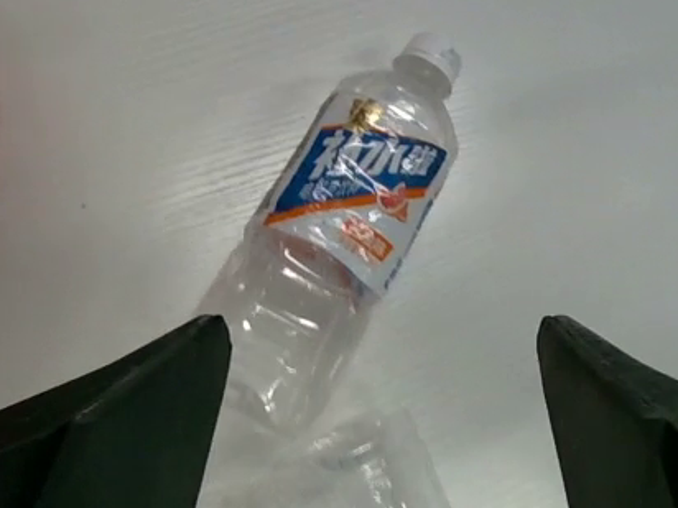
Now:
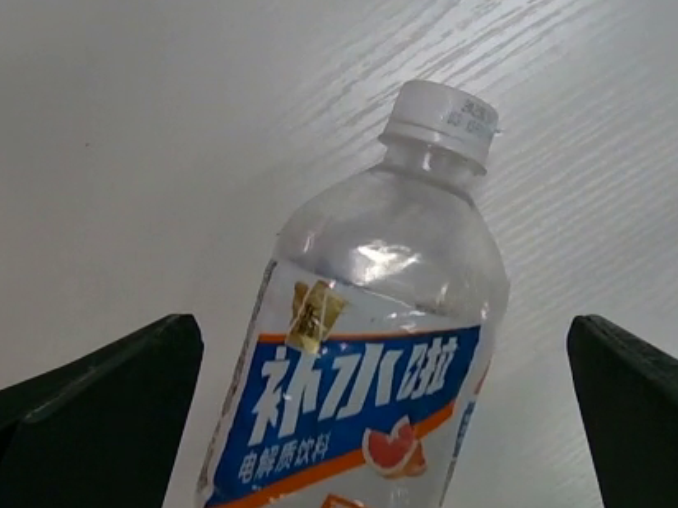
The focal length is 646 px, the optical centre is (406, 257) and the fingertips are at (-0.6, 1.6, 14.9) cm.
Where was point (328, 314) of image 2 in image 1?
[371, 117]
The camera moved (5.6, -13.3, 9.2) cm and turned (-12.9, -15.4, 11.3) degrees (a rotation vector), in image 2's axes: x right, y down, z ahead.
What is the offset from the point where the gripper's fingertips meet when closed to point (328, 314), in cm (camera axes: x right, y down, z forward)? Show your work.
In image 1: (371, 117)
Lens distortion: small
Corrected for the turn = (371, 117) rotated by (12.9, 15.4, -11.3) degrees = (505, -57)
Disparity in y = -57 − 314 = -371 px
Pixels from centre = -57 − 257 = -314 px
Depth = (focal length × move down − pixels from centre × move ahead) / disparity = (646 × (-13.3) − (-314) × 9.2) / (-371) = (-8591.8 − (-2888.8)) / (-371) = -5703 / (-371) = 15.4 cm
Right of the camera = (x − centre x) × depth / focal length = (328 − 406) × 15.4 / 646 = -1.9 cm
Down from the camera = (y − centre y) × depth / focal length = (314 − 257) × 15.4 / 646 = 1.4 cm
From the fingertips = (right, down, depth) − fingertips = (-1.9, 1.4, 15.4) − (-0.6, 1.6, 14.9) = (-1.3, -0.2, 0.5) cm
If I closed now, would that point be between the fingertips? yes
